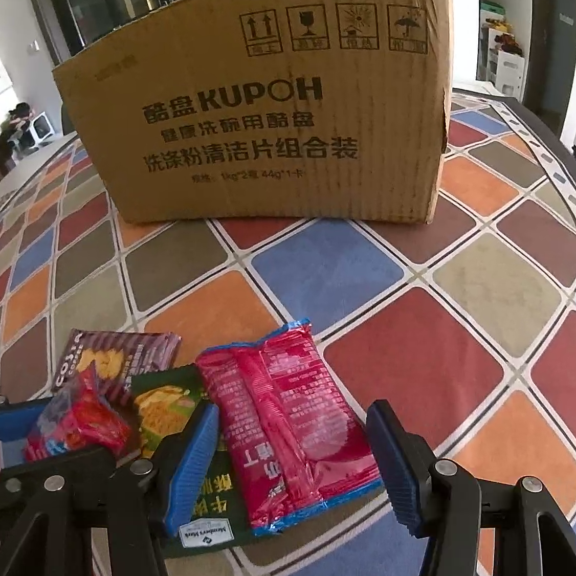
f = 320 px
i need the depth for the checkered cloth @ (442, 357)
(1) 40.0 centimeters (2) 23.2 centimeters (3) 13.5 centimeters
(3) 13.5 centimeters
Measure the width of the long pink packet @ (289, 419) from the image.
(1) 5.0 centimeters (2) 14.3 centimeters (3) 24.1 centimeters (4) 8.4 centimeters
(1) 5.0 centimeters
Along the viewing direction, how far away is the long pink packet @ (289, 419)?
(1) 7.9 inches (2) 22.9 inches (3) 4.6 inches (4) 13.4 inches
(3) 4.6 inches
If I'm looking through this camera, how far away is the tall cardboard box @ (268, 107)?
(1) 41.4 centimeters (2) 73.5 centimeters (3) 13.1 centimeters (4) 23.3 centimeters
(3) 13.1 centimeters
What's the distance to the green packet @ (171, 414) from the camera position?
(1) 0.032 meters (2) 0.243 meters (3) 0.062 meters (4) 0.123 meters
(4) 0.123 meters
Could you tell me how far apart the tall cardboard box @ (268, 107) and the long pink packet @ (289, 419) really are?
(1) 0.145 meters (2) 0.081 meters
(1) 0.145 meters
